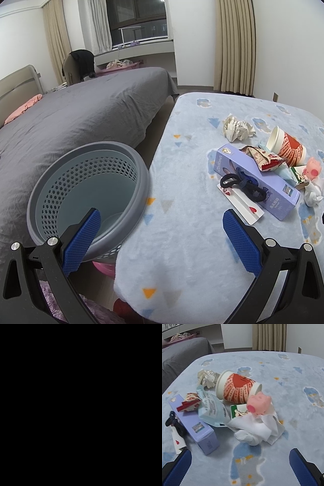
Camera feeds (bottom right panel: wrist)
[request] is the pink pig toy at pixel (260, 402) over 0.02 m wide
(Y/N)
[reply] Y
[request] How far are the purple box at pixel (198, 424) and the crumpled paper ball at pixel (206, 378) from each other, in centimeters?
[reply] ~16.2 cm
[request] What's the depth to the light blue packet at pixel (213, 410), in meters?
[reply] ~0.199 m
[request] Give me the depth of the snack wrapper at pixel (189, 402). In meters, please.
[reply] ~0.186 m
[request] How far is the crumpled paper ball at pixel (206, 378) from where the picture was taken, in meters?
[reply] ~0.296 m
